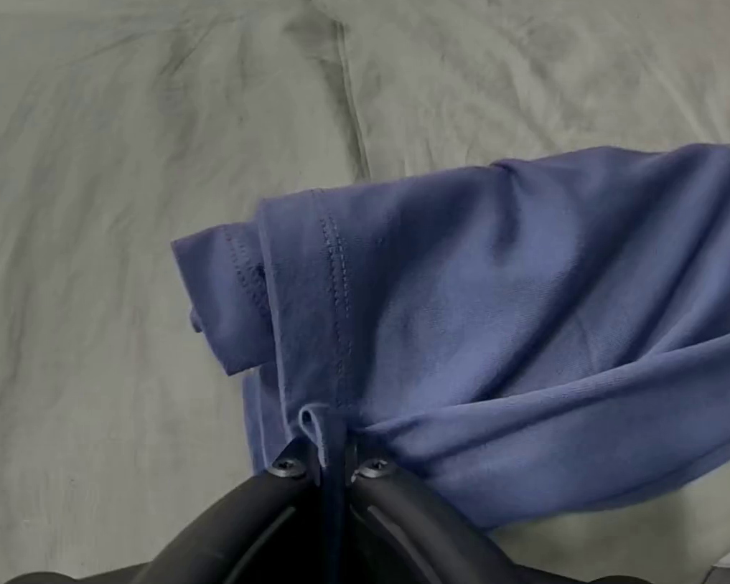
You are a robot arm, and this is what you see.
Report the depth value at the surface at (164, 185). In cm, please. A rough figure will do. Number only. 15
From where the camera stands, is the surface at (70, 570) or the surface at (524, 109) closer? surface at (70, 570)
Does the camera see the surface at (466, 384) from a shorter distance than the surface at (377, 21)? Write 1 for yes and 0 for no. 1
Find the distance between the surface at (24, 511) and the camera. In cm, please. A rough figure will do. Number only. 11
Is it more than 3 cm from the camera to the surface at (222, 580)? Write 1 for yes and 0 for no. 1
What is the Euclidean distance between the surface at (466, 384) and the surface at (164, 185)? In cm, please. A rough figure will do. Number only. 14
